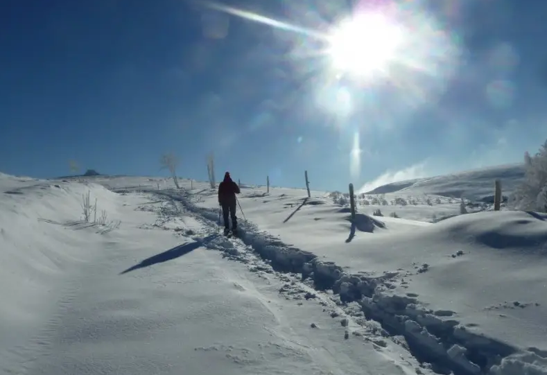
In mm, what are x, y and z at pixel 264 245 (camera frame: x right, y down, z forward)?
(-256, 1607, 9731)

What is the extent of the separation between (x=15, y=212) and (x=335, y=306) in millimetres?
8333

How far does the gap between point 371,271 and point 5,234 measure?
7.23m

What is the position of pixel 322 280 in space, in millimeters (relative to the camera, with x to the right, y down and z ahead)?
(926, 1761, 6662)

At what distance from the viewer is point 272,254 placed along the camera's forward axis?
8.75m

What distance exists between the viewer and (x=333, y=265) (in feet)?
23.0

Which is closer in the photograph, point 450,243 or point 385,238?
point 450,243

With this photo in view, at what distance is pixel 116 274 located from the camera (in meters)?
6.80

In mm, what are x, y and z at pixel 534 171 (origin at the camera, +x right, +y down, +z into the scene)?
(10919, -657, 15014)

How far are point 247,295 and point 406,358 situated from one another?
98.4 inches

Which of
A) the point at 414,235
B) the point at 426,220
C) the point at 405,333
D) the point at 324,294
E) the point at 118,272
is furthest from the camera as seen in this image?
the point at 426,220

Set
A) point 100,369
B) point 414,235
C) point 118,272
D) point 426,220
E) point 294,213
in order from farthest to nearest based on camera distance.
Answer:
point 426,220 → point 294,213 → point 414,235 → point 118,272 → point 100,369

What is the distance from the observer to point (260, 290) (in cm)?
600

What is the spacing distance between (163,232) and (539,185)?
49.6ft

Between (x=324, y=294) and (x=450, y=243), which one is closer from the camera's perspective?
(x=324, y=294)

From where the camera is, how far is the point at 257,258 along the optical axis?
336 inches

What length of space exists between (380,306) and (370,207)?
67.1 ft

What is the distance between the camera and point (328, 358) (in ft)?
12.5

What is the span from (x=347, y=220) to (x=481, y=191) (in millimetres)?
53389

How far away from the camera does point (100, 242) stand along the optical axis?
9.98m

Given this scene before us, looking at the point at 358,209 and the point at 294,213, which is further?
the point at 358,209

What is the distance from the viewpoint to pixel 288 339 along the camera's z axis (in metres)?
4.13

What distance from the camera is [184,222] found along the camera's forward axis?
1562cm
